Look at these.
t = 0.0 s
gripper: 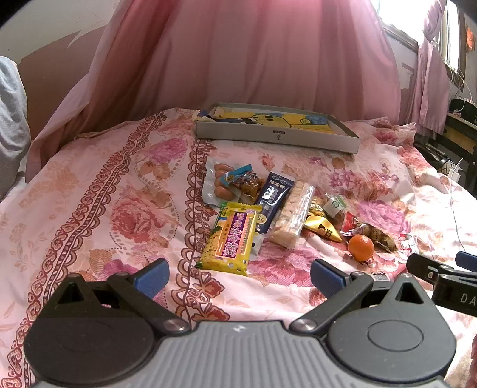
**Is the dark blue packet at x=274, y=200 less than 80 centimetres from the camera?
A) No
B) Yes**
B

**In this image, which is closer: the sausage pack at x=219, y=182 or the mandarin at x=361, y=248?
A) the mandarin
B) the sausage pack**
A

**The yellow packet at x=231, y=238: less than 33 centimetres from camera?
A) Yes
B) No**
A

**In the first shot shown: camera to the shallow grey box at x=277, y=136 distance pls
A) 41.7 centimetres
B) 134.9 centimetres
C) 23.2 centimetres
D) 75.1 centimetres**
A

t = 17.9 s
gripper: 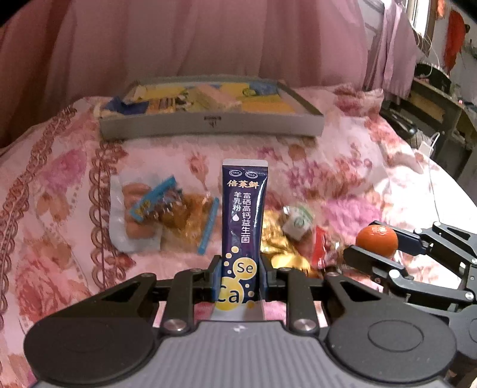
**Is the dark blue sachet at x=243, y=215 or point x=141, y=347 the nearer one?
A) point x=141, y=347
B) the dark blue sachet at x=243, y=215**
A

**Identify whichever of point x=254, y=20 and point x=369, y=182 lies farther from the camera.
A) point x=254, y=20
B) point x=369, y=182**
A

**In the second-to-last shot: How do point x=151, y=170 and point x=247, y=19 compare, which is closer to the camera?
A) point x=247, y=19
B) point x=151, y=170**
B

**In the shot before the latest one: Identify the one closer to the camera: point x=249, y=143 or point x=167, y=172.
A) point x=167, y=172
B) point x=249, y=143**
A

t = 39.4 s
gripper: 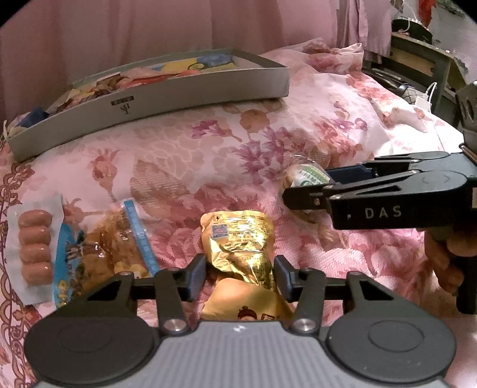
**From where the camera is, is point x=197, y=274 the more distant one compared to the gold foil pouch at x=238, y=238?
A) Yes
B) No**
B

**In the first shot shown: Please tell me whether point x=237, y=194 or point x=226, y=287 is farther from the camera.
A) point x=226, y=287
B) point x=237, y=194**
B

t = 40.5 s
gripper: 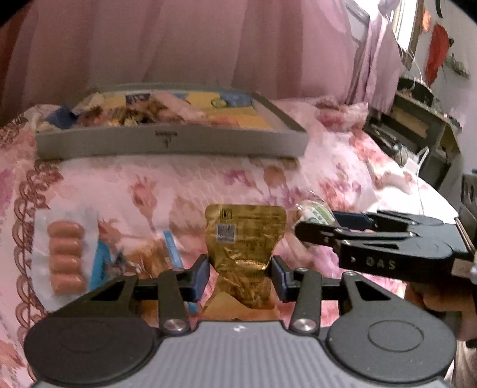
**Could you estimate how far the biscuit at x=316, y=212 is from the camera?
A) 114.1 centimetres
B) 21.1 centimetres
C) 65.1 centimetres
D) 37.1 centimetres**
B

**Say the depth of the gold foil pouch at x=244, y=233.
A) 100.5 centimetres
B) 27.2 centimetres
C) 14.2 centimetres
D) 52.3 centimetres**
C

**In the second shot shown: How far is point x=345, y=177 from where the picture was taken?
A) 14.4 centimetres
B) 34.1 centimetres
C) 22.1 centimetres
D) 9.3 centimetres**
B

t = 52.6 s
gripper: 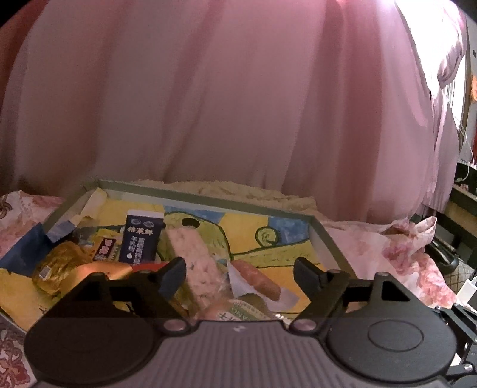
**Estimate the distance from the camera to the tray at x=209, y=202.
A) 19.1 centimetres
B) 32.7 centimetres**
B

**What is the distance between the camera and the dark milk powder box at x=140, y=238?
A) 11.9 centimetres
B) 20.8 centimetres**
B

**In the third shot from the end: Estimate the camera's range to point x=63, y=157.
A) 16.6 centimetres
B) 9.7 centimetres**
A

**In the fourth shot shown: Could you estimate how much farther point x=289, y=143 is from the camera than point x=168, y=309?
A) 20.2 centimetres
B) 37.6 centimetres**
A

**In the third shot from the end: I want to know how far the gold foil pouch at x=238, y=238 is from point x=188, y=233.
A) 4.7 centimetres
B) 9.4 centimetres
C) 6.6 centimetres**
A

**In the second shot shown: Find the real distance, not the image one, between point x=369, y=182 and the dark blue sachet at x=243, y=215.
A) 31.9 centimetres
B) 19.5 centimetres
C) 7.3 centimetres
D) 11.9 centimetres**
A

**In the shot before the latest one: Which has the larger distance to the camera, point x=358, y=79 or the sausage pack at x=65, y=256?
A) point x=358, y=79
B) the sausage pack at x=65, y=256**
A

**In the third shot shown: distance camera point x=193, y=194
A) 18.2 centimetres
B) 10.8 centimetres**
A

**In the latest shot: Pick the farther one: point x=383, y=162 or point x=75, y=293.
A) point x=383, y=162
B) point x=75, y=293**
A

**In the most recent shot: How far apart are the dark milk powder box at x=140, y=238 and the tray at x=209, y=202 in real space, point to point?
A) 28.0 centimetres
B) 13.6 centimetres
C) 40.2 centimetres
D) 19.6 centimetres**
B

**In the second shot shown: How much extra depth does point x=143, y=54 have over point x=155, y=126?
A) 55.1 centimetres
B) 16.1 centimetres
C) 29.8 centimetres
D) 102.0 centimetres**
B

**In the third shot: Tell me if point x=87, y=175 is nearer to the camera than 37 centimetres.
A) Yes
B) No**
A

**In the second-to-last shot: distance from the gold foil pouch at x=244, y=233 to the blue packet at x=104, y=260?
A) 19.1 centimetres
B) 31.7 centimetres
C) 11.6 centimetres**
C

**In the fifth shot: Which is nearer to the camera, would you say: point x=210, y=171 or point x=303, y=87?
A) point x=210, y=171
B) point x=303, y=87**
B

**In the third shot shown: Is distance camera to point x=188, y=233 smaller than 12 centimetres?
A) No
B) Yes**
A

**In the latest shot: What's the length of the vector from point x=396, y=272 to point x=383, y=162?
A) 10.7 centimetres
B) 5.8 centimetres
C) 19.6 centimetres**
C

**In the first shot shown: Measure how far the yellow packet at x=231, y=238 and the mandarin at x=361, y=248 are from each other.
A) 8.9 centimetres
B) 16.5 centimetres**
B

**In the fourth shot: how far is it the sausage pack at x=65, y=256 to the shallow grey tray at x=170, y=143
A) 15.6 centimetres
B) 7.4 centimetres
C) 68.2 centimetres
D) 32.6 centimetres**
A

